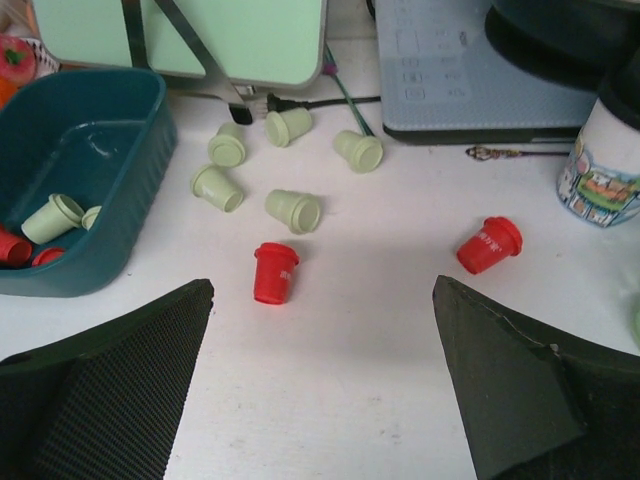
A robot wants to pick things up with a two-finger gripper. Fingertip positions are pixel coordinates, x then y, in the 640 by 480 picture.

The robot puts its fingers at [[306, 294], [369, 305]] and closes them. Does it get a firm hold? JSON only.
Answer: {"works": false, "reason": "misses"}

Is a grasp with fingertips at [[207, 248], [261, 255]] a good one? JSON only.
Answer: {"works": false, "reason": "finger_hits_object"}

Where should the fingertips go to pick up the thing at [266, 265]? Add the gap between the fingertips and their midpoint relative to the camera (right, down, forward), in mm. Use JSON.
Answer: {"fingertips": [[246, 277], [306, 284]], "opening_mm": 50, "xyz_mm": [-37, 31, 316]}

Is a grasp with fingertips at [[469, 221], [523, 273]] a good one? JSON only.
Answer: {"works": true}

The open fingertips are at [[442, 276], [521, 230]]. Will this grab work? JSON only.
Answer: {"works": true}

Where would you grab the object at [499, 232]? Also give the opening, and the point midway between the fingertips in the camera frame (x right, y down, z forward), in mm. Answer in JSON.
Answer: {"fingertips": [[450, 238], [526, 273]], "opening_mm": 63, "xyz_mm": [132, 11, 315]}

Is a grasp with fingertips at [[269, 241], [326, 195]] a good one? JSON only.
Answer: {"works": true}

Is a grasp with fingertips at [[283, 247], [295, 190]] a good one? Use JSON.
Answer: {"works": true}

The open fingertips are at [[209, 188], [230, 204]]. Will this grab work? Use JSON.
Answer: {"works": false, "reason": "too_narrow"}

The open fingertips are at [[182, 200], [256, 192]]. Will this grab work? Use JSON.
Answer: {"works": true}

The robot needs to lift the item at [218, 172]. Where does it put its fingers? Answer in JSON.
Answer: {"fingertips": [[198, 216], [243, 175]]}

